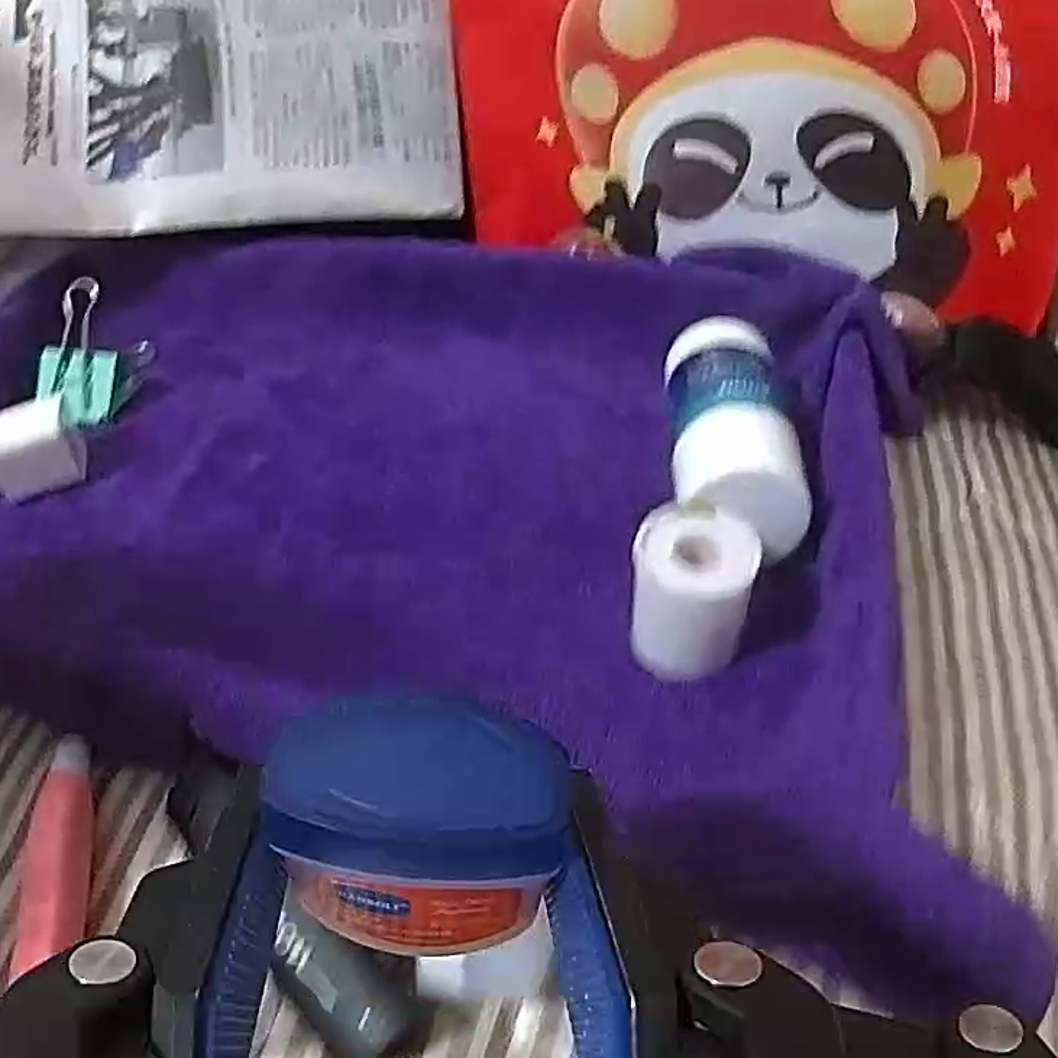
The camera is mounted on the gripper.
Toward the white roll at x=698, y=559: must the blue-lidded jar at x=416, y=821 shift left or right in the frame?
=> right
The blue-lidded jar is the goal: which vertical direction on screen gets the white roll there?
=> down
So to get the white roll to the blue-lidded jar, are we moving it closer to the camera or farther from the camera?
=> closer
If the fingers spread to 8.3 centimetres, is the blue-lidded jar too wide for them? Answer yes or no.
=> no
